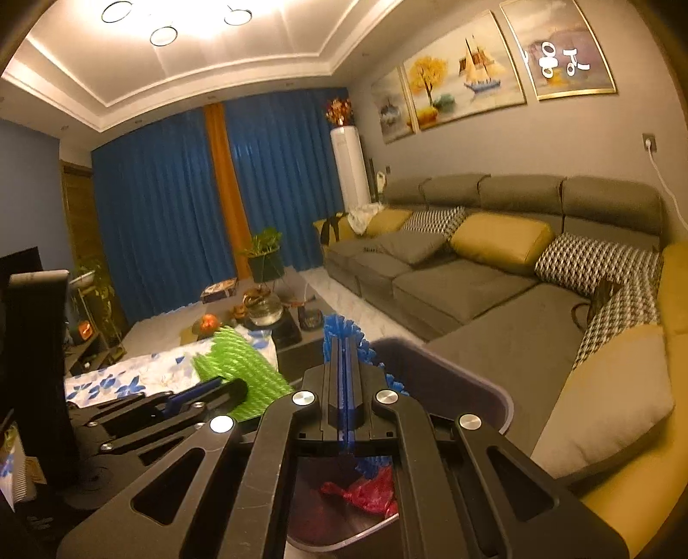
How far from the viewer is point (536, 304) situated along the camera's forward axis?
877 millimetres

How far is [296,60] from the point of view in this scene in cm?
229.1

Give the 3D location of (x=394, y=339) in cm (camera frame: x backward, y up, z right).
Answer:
(-36.3, -8.1, 7.3)

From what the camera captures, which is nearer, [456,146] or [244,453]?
[244,453]

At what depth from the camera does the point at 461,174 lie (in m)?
1.95

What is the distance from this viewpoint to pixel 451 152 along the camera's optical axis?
196.0 centimetres

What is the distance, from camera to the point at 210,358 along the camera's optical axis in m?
0.19

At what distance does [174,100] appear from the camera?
2.01 meters

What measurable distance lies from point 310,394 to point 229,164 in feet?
11.05

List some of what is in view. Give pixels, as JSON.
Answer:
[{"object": "blue foam net", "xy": [339, 324]}, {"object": "green net", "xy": [234, 360]}]

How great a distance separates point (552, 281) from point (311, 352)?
1.13 metres

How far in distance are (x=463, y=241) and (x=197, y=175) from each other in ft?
9.68

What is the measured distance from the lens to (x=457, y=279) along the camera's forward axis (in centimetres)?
130.1

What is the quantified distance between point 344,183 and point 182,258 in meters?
2.23

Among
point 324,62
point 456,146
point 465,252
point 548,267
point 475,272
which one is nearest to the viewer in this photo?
point 548,267

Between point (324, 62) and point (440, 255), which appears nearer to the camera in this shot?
point (440, 255)

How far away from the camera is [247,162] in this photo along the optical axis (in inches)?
113.37

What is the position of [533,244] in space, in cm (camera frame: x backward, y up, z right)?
(-108.5, 18.3, 96.8)
